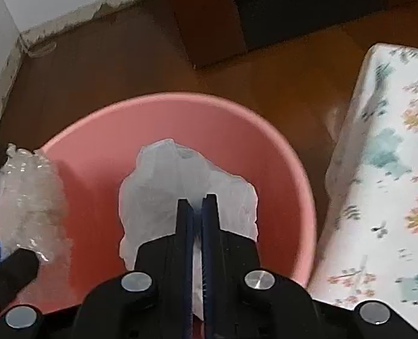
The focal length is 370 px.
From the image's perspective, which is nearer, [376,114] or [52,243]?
[52,243]

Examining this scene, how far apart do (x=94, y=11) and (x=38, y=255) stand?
69.07 inches

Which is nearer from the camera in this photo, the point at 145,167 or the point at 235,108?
the point at 145,167

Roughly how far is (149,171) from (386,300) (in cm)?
15.1

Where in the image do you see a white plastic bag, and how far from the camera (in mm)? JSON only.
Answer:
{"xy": [169, 192], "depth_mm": 132}

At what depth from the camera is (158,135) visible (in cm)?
30.1

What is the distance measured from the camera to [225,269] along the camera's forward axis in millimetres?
91

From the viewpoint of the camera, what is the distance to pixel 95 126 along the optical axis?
0.289 meters

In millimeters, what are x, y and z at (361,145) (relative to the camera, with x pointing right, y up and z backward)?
(110, 14, -253)

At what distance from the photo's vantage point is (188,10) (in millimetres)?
991

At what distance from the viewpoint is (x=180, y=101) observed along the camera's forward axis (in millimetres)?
276

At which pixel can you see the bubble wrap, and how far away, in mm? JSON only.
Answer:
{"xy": [30, 204], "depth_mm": 183}

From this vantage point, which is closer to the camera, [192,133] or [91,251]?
[192,133]

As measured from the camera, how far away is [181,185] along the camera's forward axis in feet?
0.436

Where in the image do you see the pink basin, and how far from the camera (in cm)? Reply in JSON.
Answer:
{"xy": [289, 186], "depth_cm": 21.2}

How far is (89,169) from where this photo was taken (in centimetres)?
30.4

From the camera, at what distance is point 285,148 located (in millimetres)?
222

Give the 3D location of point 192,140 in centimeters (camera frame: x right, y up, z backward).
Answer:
(-1.3, 2.3, -29.7)

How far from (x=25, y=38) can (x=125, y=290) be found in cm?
195.1

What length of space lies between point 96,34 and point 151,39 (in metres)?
0.340
